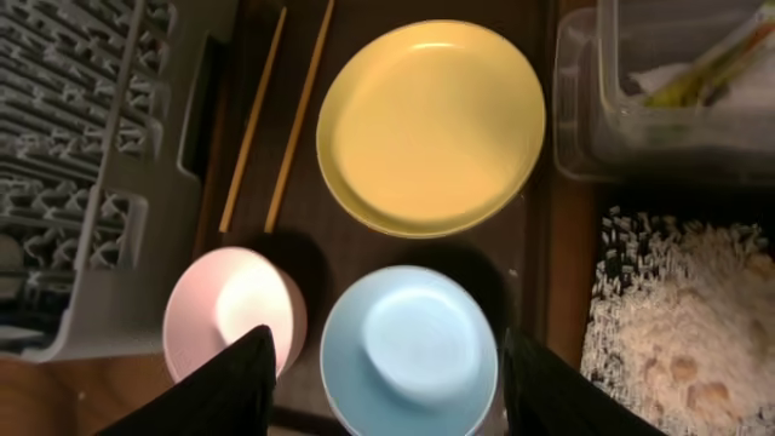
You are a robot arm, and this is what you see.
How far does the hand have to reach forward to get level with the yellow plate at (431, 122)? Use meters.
The forward distance from the fingertips along the approach axis to the yellow plate at (431, 122) is 0.266 m.
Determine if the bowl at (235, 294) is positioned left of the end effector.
Yes
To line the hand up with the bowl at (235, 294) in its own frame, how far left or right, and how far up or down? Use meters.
The alignment correction needed for the bowl at (235, 294) in the end effector's frame is 0.134 m to the left and 0.138 m down.
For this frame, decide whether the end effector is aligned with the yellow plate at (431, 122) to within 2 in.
Yes
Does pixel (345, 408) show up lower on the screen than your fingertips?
Yes.
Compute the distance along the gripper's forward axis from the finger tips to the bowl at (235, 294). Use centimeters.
The bowl at (235, 294) lies ahead of the gripper tips, along the gripper axis, by 21.6 cm.
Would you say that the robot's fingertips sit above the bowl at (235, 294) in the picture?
No.
